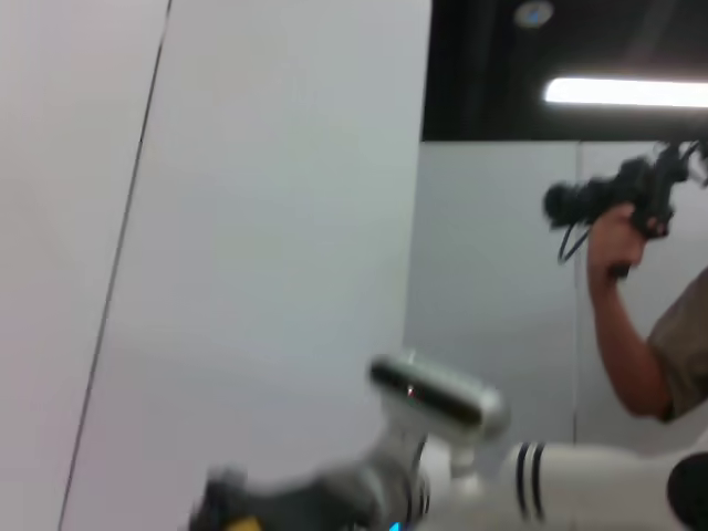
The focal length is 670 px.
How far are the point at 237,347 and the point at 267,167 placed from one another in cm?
24.3

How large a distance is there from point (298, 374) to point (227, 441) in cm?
11.3

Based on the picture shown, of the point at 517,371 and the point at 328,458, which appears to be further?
the point at 517,371

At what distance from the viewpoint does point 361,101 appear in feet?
3.083

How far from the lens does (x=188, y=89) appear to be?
0.905m

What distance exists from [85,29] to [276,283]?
35.8cm

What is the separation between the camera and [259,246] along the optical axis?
0.861 metres

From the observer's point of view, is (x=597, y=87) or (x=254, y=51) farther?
(x=597, y=87)

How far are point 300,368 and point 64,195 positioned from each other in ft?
1.091

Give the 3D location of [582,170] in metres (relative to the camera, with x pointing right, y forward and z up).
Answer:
(0.532, 1.531, 0.221)

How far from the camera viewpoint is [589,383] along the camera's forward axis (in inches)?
53.33

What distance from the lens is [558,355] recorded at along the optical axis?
4.550 ft

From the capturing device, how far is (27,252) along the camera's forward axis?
0.680m

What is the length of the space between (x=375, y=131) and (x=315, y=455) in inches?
17.22

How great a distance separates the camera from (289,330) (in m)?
0.837

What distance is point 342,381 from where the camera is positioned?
2.716ft

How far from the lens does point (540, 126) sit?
4158 millimetres

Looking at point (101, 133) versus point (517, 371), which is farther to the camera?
point (517, 371)

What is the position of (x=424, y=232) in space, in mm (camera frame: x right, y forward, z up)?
(180, 1560, 83)

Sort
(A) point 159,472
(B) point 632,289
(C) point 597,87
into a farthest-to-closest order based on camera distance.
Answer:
1. (C) point 597,87
2. (B) point 632,289
3. (A) point 159,472

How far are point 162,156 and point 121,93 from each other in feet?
0.298

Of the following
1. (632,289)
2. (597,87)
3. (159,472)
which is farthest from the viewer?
(597,87)

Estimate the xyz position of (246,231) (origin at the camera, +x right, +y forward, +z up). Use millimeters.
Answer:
(-129, 864, 47)
